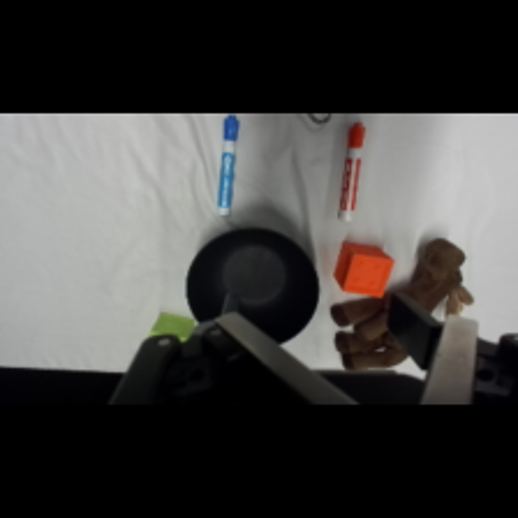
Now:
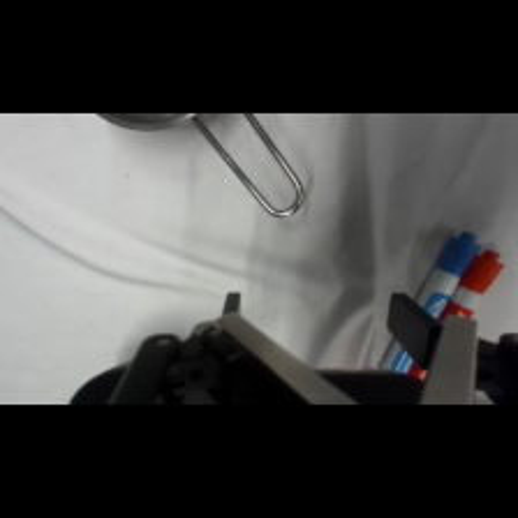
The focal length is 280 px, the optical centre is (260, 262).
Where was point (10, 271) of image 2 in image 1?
[120, 188]
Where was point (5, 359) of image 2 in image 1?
[118, 256]
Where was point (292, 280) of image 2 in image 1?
[323, 172]
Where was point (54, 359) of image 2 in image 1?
[159, 249]
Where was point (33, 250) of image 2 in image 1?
[139, 170]
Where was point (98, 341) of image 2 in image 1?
[193, 230]
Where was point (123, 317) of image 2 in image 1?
[212, 211]
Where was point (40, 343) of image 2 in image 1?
[147, 239]
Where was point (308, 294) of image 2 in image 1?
[332, 180]
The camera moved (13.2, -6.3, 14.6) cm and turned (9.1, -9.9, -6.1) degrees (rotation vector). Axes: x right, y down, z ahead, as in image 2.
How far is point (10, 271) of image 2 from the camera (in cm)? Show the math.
In image 1: (120, 188)
Lens distortion: small
Without the rotation = (120, 188) rotated by (-9.1, 9.9, 6.1) degrees = (185, 227)
Shift in x = 185 - 10 = 175 px
Pixels from centre = 185 - 260 = -75 px
Depth = (focal length · move right - pixels from centre · move ahead) / shift = (280 · 13.2 - (-75) · 14.6) / 175 = (3696 - (-1095)) / 175 = 4791 / 175 = 27.4 cm
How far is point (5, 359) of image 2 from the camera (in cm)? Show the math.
In image 1: (118, 256)
Lens distortion: small
Without the rotation = (118, 256) rotated by (-9.1, 9.9, 6.1) degrees = (173, 288)
Shift in x = 173 - 5 = 168 px
Pixels from centre = 173 - 260 = -87 px
Depth = (focal length · move right - pixels from centre · move ahead) / shift = (280 · 13.2 - (-87) · 14.6) / 168 = (3696 - (-1270.2)) / 168 = 4966.2 / 168 = 29.6 cm
